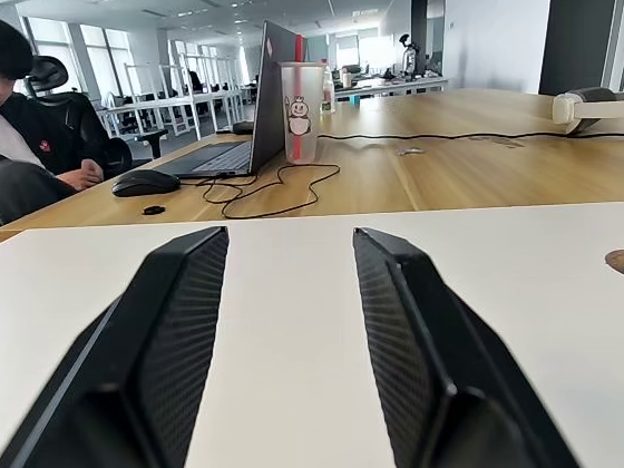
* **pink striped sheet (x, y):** Not found.
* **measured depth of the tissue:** Tissue not visible.
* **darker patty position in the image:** No darker patty in view.
* **cup in frame:** 1.
